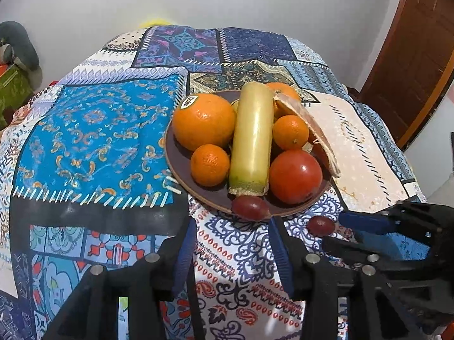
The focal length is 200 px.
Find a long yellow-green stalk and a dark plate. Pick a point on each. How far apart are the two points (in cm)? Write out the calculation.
Long yellow-green stalk: pixel (253, 140), depth ≈ 16.6 cm
Dark plate: pixel (182, 170), depth ≈ 17.9 cm
Gap in the image plane ≈ 7.0 cm
Depth gap = 17.9 − 16.6 = 1.3 cm
Straight-line distance = √(gap in the image plane² + depth gap²) = √(7.0² + 1.3²) = 7.1 cm
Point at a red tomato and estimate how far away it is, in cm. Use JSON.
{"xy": [295, 176], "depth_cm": 15.2}
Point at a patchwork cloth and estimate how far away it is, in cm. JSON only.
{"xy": [100, 132], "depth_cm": 19.3}
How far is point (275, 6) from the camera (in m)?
0.96
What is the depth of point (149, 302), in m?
0.05
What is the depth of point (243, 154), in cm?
16.4
